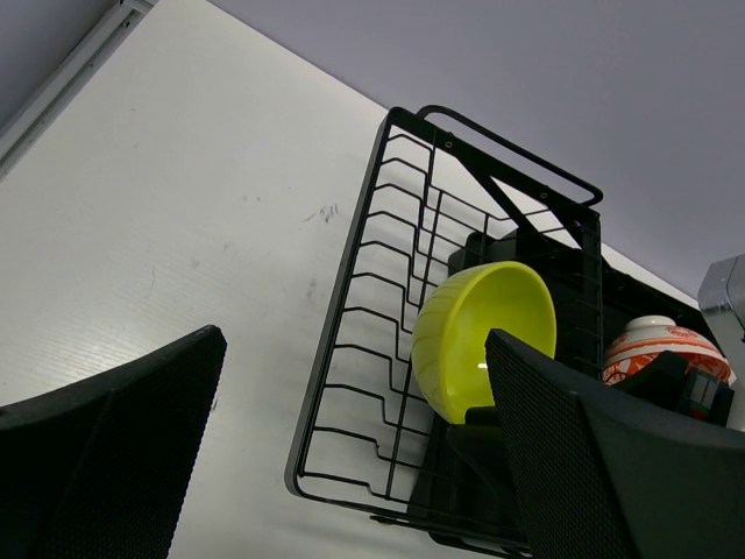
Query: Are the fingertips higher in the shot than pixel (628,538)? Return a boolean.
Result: True.
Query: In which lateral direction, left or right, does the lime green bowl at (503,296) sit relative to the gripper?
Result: Going by the photo, right.
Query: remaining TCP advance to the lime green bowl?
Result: 10.7 cm more.
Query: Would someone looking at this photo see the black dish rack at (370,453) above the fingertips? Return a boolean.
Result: False.
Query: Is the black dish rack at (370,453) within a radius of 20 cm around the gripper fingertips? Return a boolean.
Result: False
